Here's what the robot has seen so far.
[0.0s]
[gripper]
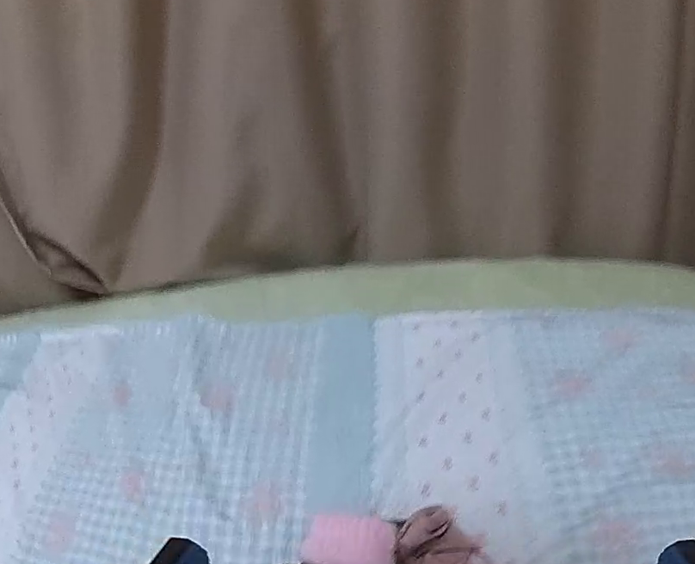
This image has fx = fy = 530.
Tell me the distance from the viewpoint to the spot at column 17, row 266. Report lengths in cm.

76.3

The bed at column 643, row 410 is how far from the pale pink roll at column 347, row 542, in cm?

31.3

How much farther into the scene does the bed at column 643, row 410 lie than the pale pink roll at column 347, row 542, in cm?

8.9

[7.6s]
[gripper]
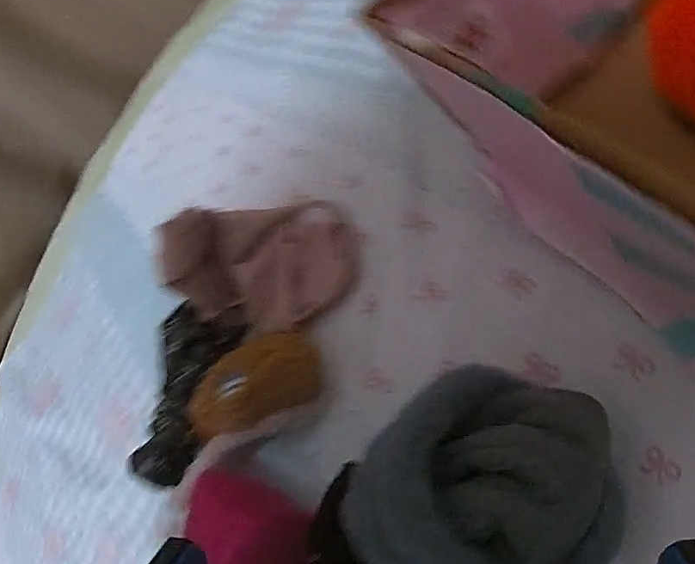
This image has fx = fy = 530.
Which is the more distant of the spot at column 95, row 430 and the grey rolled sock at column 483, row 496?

spot at column 95, row 430

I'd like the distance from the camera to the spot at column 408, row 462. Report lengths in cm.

13.2

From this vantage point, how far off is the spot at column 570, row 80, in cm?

19.6

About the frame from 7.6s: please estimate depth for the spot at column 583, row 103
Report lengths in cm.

19.1

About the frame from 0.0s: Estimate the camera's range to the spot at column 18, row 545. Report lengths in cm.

41.8

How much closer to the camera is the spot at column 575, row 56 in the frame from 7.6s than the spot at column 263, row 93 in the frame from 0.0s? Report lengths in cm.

44.8

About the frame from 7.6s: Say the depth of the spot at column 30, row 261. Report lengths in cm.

59.4

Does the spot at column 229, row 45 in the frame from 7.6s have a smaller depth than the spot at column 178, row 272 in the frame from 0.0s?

yes

